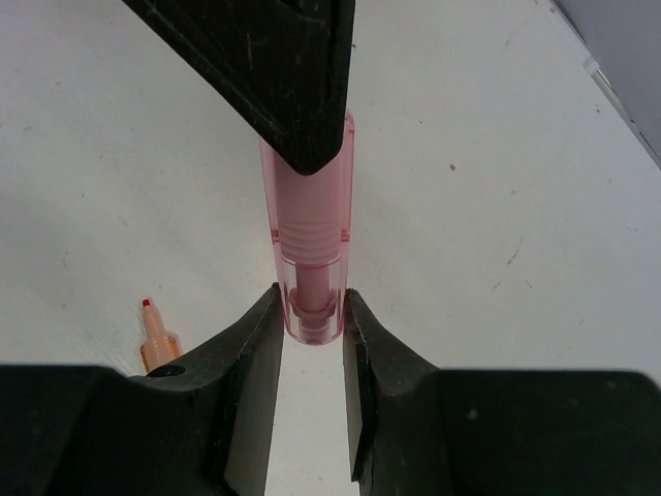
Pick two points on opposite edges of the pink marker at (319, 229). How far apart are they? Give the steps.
Actual span ≈ 2.5 cm
Edges: (271, 229), (350, 229)
Apparent span = 350 − 271 = 79 px
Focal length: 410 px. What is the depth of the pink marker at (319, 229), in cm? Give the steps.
Depth = focal length × actual span / apparent span = 410 × 2.5 / 79 = 13.0 cm
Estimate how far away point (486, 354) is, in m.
0.40
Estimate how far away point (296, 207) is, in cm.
11.7
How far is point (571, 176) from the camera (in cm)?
44.2
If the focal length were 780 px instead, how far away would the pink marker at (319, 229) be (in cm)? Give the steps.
Depth = focal length × actual span / apparent span = 780 × 2.5 / 79 = 24.7 cm
